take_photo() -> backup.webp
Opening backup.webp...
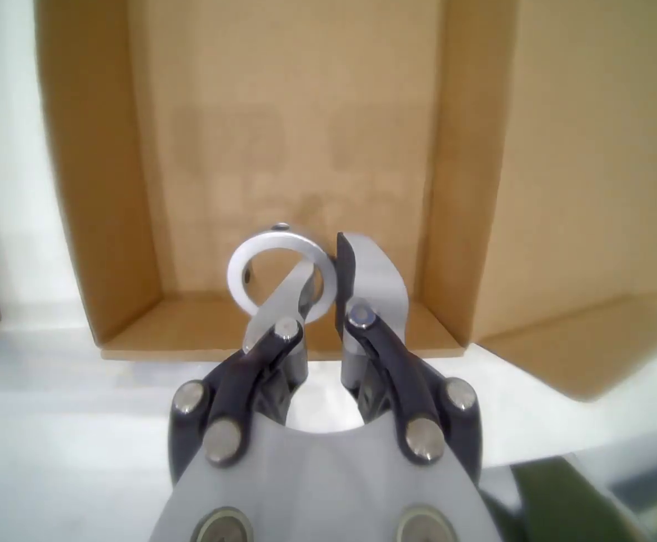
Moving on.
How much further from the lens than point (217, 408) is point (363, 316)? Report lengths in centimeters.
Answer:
About 2.1 cm.
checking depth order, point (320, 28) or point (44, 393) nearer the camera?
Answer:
I'd say point (320, 28).
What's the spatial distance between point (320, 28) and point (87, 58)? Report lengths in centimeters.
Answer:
About 13.2 cm.
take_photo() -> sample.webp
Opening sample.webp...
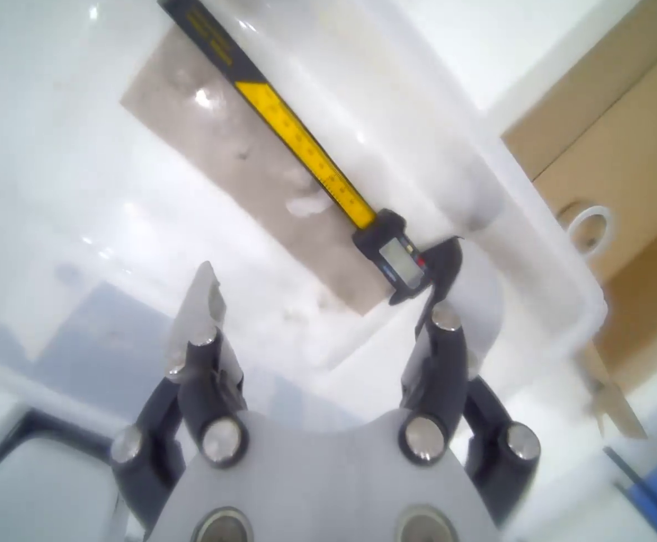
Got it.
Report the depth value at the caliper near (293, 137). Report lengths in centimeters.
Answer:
Its depth is about 15.0 cm.
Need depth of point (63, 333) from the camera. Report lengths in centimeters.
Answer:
The depth is 20.3 cm.
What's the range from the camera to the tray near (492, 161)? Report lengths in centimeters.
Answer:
Roughly 8.2 cm.
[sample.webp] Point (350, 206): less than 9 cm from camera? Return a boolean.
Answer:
false
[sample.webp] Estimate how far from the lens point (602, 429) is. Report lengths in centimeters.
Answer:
39.5 cm from the camera.
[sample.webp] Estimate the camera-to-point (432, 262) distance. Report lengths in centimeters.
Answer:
I'd say 19.5 cm.
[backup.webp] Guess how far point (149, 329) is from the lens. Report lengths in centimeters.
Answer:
It's about 16.6 cm away.
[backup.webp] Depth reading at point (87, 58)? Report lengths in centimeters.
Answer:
About 12.8 cm from the camera.
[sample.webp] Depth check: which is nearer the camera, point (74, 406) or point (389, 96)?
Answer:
Point (389, 96), by the look of it.
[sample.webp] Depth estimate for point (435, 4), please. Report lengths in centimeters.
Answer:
13.5 cm.
